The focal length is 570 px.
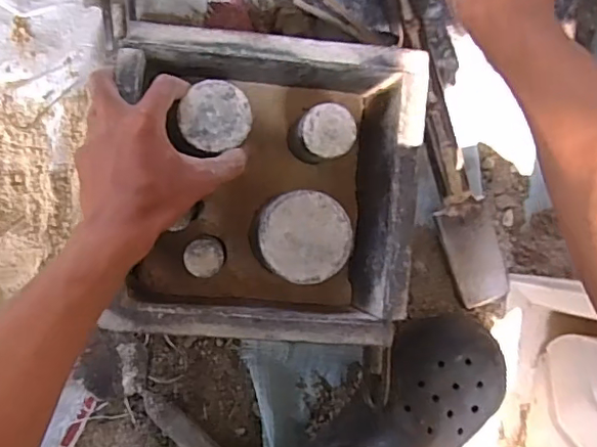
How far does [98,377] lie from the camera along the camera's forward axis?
53.2 centimetres

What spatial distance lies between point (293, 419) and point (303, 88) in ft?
1.07

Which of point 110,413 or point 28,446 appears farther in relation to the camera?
point 110,413

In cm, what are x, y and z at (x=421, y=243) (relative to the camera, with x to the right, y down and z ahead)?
(12.3, 2.1, 60.7)

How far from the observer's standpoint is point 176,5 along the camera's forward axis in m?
0.53

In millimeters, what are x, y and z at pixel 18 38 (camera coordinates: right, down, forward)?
(-262, -174, 507)

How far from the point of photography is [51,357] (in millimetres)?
290

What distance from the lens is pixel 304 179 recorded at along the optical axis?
0.54m

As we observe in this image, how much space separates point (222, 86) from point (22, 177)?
0.735 ft

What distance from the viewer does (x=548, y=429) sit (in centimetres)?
57.0

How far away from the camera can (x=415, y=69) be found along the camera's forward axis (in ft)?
1.54

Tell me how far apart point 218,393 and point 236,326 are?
15.4 centimetres

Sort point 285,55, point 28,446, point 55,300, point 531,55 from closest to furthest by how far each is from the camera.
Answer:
point 28,446 → point 55,300 → point 531,55 → point 285,55

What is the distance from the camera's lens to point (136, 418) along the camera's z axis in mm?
544

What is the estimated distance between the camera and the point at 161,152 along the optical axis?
39.4cm

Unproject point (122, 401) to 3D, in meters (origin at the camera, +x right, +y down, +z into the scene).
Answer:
(-0.173, 0.175, 0.539)

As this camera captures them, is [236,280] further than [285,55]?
Yes

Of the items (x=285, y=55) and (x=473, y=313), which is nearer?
(x=285, y=55)

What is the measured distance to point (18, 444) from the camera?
0.26 metres

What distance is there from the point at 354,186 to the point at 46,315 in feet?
1.07

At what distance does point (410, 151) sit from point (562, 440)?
1.005 feet

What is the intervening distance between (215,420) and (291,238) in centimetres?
23.4

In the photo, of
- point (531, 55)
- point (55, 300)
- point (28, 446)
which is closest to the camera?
point (28, 446)
